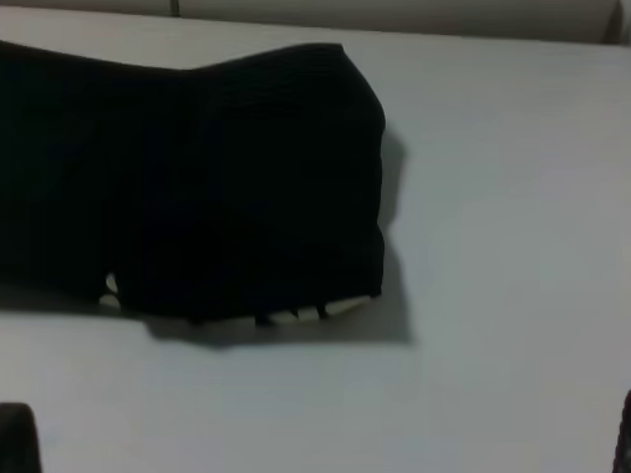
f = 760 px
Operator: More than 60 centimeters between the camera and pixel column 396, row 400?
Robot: no
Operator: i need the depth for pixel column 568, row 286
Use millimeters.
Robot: 494 millimeters
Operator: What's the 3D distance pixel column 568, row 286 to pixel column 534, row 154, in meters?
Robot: 0.127 meters
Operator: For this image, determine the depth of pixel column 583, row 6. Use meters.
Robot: 0.694 meters
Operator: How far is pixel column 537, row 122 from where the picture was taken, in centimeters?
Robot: 60.5 centimeters
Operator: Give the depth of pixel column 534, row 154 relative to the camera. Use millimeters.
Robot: 579 millimeters
